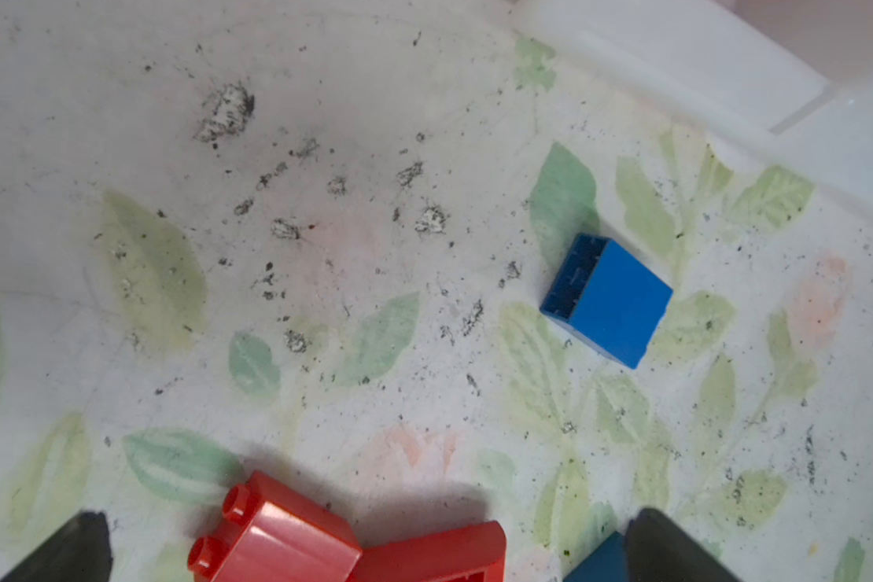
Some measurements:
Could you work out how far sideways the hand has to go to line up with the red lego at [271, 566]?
Left 2.8 cm.

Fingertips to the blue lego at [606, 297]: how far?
~12.1 cm.

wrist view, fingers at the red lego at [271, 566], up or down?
Down.

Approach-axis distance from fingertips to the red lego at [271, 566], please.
~3.1 cm.

